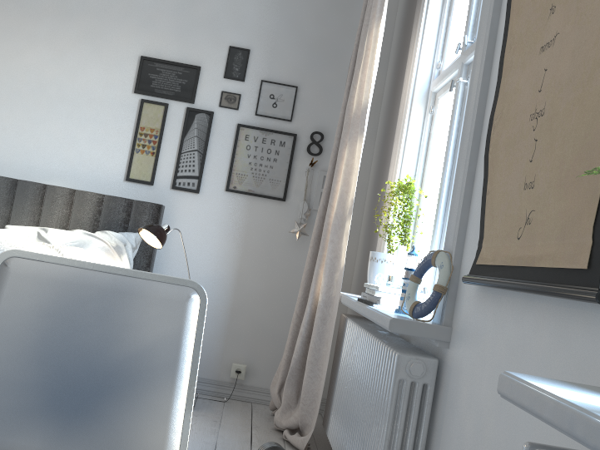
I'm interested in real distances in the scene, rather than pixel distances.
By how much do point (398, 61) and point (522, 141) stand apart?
251cm

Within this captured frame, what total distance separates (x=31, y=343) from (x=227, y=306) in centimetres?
304

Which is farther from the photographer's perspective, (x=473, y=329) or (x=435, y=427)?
(x=435, y=427)

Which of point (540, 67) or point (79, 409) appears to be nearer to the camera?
point (79, 409)

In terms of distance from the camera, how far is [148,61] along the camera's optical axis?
442cm

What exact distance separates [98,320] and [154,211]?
2882 millimetres

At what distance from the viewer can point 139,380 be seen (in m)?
1.38

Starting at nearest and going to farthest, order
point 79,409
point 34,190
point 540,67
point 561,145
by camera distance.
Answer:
point 79,409, point 561,145, point 540,67, point 34,190

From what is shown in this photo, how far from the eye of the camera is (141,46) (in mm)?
4426

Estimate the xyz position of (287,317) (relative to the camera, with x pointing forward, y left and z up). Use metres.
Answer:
(4.42, 0.07, -0.55)

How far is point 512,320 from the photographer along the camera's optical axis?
172cm

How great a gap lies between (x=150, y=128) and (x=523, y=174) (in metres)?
3.08

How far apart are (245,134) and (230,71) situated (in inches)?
15.5

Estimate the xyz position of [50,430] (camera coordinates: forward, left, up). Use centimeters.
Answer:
(134, 45, -37)

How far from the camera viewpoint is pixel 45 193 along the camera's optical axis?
4.20 meters

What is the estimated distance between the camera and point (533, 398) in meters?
1.07

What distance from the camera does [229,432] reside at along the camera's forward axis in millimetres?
3554

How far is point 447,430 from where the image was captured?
6.82 feet

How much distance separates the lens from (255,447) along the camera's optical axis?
339 cm

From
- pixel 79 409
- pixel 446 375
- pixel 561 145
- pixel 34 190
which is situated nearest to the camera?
pixel 79 409

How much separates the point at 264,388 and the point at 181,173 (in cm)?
137

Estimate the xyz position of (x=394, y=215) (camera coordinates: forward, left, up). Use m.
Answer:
(3.38, -0.43, 0.04)

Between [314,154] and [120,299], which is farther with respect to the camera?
[314,154]
